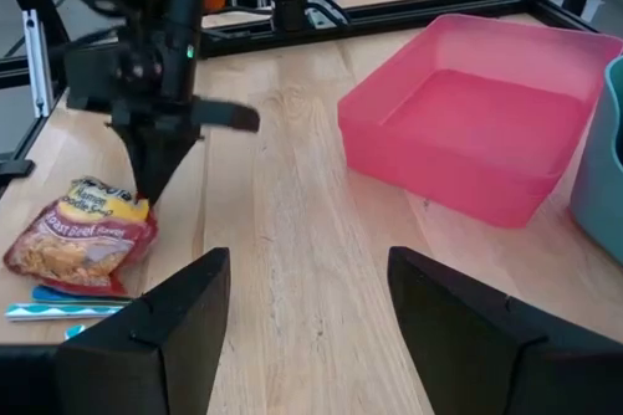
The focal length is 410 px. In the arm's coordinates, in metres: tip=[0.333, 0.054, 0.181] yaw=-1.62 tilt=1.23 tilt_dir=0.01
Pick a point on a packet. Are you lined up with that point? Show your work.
Packet: pixel (75, 241)
Spot straight below the gripper: below the picture
Gap right in the picture ≈ -0.193 m
Gap up in the picture ≈ 0.154 m
Picture right, in the arm's axes = (cos(yaw), sin(yaw)) = (cos(-1.62), sin(-1.62)) = (-0.049, -0.999)
Picture up, in the arm's axes = (-sin(yaw), cos(yaw)) = (0.999, -0.049)
Move = gap right × picture right + gap up × picture up = -0.193 × (-0.049, -0.999) + 0.154 × (0.999, -0.049) = (0.163, 0.185) m
Target = tip + move = (0.333, 0.054) + (0.163, 0.185) = (0.496, 0.239) m
Length of the move = √(0.163² + 0.185²) = 0.247 m
Lined up (within 0.02 m)? 0.247 ≥ 0.02, so no
